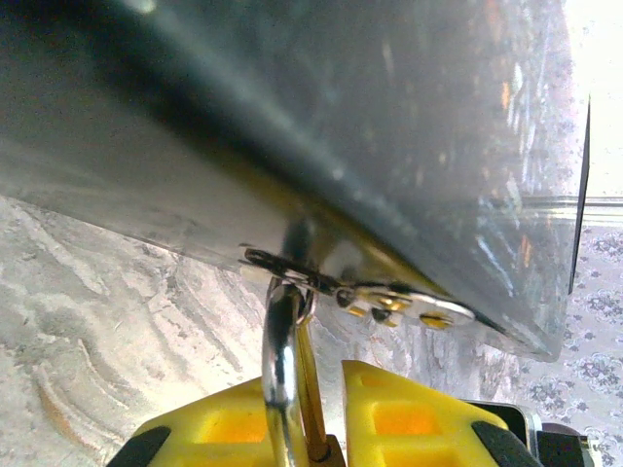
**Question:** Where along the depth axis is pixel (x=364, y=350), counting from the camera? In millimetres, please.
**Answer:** The depth is 197 mm.

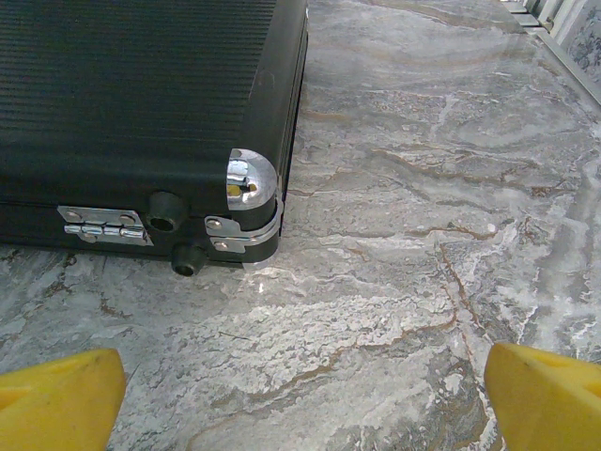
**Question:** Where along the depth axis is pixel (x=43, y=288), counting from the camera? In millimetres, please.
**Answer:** The depth is 167 mm.

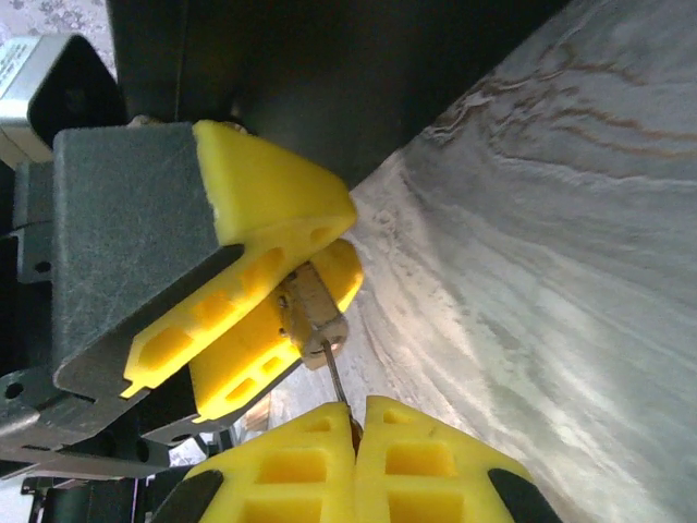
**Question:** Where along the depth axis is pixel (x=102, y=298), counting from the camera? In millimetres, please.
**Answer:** The depth is 73 mm.

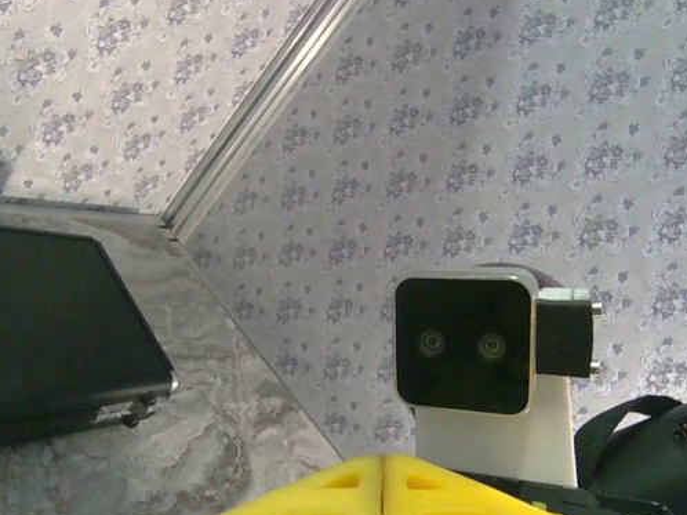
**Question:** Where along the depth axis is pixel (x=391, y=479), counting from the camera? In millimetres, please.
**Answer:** The depth is 77 mm.

